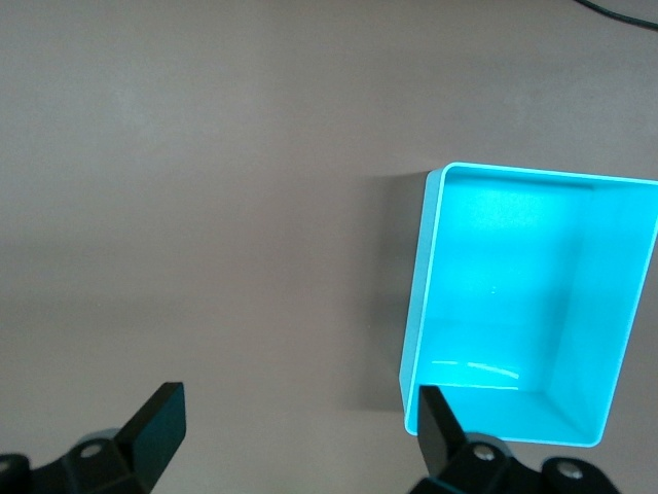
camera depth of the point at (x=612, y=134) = 50.3 cm.
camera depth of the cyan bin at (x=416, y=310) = 47.2 cm.
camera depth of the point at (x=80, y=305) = 54.4 cm.
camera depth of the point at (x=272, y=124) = 49.7 cm.
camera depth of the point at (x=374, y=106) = 49.3 cm.
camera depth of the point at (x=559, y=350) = 55.8 cm.
